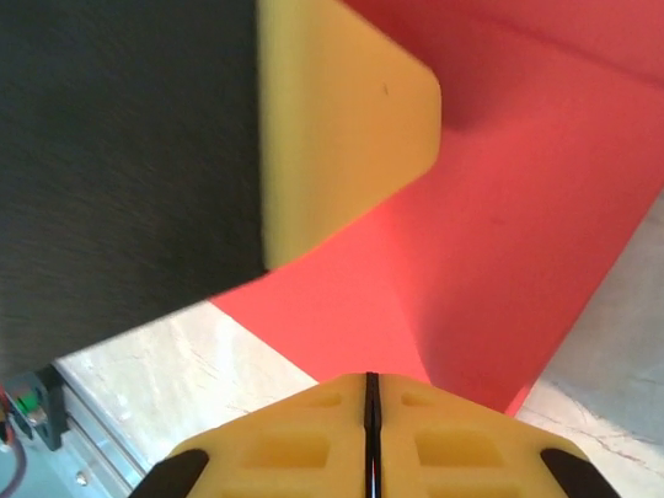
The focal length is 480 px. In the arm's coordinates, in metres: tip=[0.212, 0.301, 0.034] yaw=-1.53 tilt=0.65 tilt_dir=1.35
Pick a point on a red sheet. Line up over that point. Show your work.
Red sheet: at (583, 42)
Spot straight below the gripper: (431, 344)
Error right in the image ≈ 0.026 m
Error up in the image ≈ 0.064 m
Image right, in the arm's axes = (cos(yaw), sin(yaw)) = (cos(-1.53), sin(-1.53)) = (0.041, -0.999)
Image up, in the arm's axes = (-sin(yaw), cos(yaw)) = (0.999, 0.041)
Move = error right · image right + error up · image up = 0.026 · (0.041, -0.999) + 0.064 · (0.999, 0.041) = (0.065, -0.023) m
Goal = tip + move = (0.212, 0.301) + (0.065, -0.023) = (0.277, 0.278) m
Distance to move = √(0.065² + (-0.023)²) = 0.069 m
Lined up already (within 0.02 m)? 0.069 ≥ 0.02, so no
